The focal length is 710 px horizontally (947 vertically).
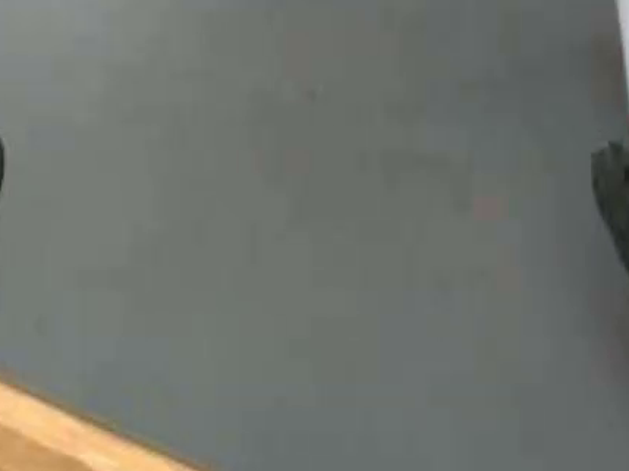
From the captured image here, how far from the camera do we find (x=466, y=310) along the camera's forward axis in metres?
0.241

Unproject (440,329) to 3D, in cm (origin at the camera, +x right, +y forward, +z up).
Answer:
(3.9, 23.4, -2.2)

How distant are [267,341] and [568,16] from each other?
0.911ft

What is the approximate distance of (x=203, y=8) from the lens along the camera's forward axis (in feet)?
1.326

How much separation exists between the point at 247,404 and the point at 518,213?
127 mm

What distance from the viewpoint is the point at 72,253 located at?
248 mm

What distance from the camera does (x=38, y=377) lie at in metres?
0.208

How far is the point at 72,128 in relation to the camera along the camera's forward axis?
306 mm

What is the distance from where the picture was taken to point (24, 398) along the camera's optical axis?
205 millimetres

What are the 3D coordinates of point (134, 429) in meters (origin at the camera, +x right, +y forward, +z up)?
(-0.050, 0.198, -0.040)

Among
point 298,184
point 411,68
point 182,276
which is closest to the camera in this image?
point 182,276

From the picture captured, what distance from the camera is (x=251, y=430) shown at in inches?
7.92

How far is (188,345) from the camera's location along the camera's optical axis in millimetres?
222

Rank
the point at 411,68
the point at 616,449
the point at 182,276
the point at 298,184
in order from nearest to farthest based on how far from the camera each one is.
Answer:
the point at 616,449 < the point at 182,276 < the point at 298,184 < the point at 411,68

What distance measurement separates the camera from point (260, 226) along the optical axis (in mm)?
266

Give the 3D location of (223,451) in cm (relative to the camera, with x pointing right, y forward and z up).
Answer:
(-2.5, 19.6, -4.4)

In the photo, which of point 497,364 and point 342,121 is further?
point 342,121

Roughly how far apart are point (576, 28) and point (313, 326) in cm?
25.5

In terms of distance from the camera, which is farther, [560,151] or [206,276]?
[560,151]

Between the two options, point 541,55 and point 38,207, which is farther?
point 541,55

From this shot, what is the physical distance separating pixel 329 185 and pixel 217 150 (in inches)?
1.96

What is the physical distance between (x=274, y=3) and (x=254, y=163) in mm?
145

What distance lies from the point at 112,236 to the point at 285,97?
111mm
